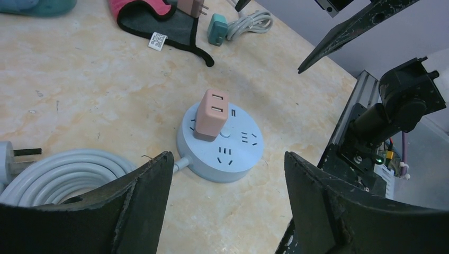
- jaw tips to the pink USB plug at (x=212, y=108) forward along the approach axis: 8.7 centimetres
- the pink USB plug at (x=212, y=108) side relative to gripper (left/right): left
